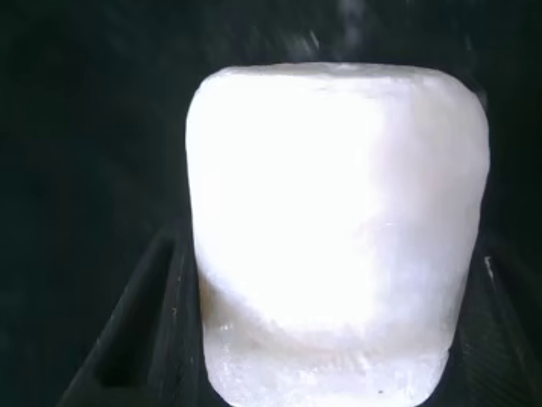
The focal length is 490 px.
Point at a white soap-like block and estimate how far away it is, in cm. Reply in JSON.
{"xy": [339, 149], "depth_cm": 10.0}
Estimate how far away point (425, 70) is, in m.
0.097
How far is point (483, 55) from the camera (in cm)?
9.5
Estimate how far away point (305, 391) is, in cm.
12.9
